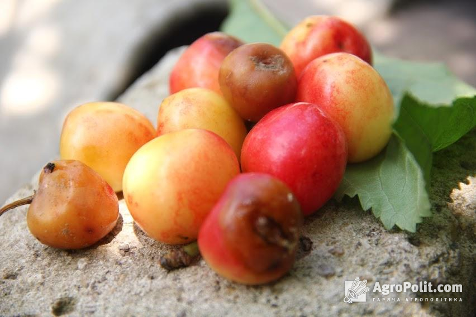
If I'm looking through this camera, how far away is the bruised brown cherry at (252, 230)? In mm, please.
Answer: ~133 mm
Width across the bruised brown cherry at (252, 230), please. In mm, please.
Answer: ~20 mm
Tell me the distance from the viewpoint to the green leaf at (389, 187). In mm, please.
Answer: ~162 mm
